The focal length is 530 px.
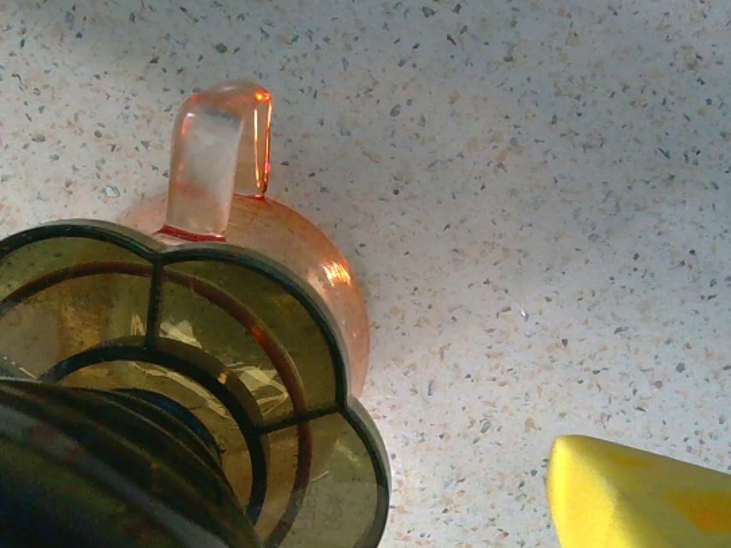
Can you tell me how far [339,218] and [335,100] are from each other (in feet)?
0.134

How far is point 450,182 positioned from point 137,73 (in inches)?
4.48

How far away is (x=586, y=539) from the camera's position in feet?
0.266

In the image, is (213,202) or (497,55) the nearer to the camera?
(213,202)

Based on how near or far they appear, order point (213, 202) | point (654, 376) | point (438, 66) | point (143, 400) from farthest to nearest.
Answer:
point (654, 376), point (438, 66), point (213, 202), point (143, 400)

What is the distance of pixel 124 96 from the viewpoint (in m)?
0.177

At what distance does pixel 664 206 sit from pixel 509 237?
0.057m

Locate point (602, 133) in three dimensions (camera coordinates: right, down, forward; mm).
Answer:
(83, -49, 186)

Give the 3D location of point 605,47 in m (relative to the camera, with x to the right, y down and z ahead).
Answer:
(0.082, -0.078, 0.181)

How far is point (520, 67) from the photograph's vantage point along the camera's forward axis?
0.593 feet

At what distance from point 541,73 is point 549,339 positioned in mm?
96

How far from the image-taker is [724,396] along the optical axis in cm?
20.5

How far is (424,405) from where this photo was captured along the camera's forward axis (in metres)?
0.200

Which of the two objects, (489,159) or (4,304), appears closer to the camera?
(4,304)

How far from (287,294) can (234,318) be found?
1.1cm

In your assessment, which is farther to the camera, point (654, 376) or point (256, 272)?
point (654, 376)

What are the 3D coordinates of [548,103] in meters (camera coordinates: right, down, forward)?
(0.064, -0.060, 0.183)

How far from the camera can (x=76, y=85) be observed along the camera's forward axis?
6.92 inches

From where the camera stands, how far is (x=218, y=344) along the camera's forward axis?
0.096m

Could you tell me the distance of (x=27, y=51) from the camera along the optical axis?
0.568 ft

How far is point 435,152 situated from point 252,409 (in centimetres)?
11.9

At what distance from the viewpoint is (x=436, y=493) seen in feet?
0.678

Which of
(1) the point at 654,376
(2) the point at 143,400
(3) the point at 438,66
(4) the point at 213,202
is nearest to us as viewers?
(2) the point at 143,400
